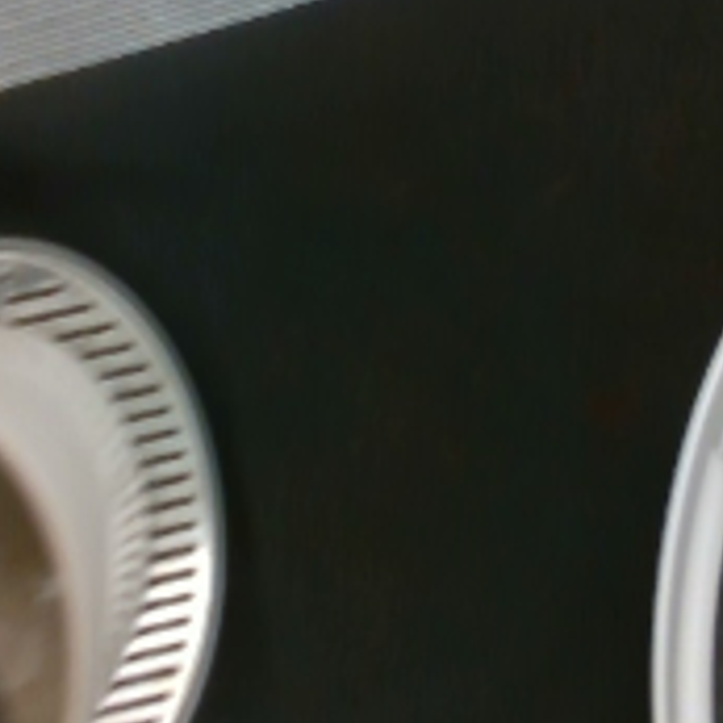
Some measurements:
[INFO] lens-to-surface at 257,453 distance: 39.6 cm
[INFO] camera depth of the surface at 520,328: 39.8 cm
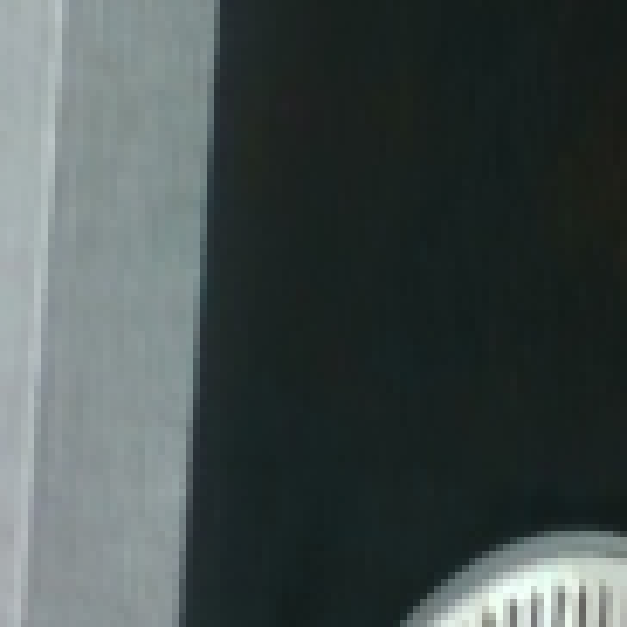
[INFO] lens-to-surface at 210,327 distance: 45.9 cm
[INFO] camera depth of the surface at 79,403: 46.1 cm
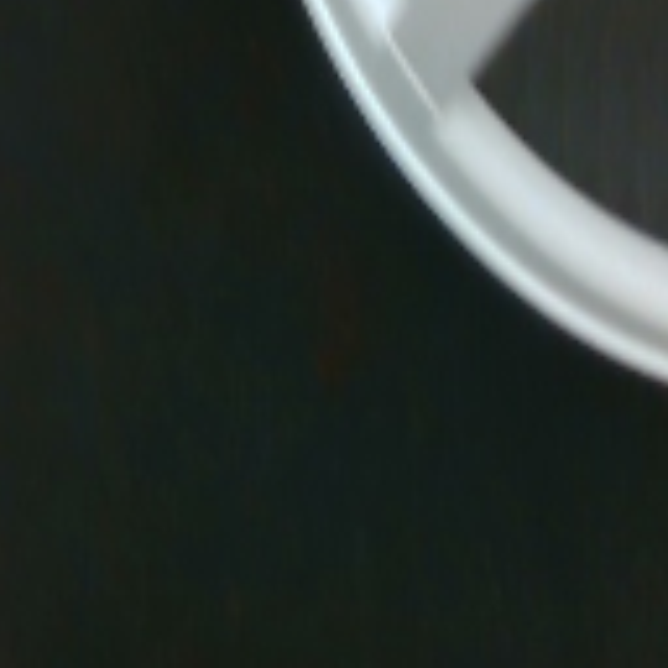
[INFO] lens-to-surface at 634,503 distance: 33.5 cm
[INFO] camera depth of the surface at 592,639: 32.8 cm
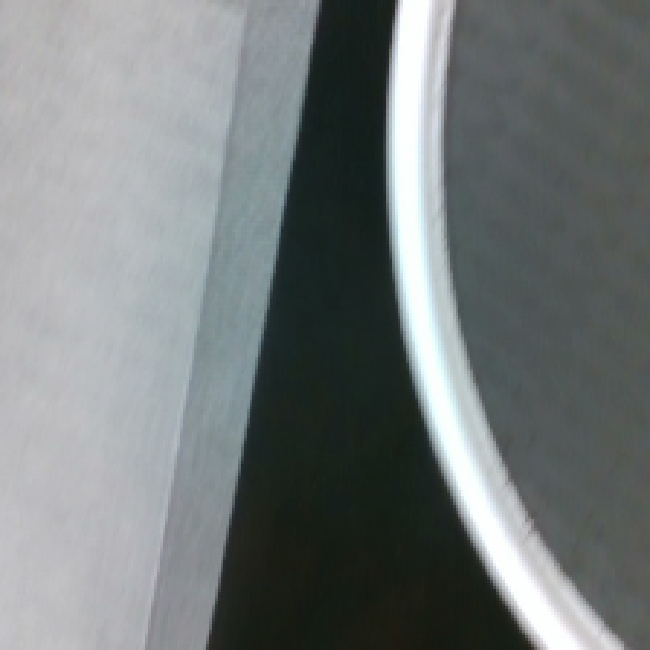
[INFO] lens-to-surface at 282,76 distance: 42.3 cm
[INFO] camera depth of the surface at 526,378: 24.4 cm
